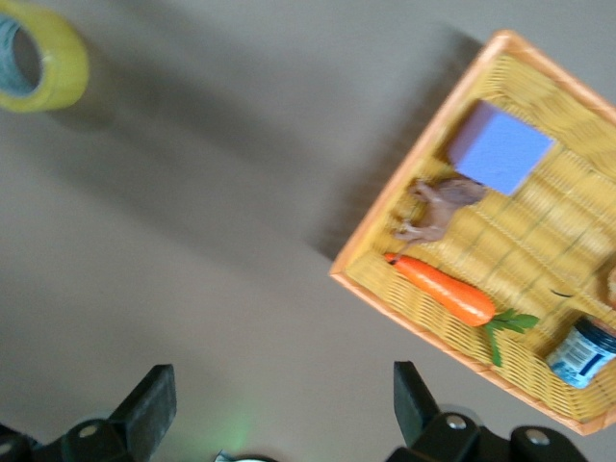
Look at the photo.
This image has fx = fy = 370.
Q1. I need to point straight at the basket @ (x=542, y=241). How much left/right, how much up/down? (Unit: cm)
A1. right: 28.3 cm, then up: 1.9 cm

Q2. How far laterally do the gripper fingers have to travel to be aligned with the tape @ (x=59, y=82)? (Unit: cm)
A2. left: 25.9 cm

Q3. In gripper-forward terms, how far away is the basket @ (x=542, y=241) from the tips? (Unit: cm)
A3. 26.7 cm

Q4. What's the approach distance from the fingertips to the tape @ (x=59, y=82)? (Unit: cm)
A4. 26.2 cm

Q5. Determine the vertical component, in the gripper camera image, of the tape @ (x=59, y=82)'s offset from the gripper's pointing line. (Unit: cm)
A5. up: 19.4 cm

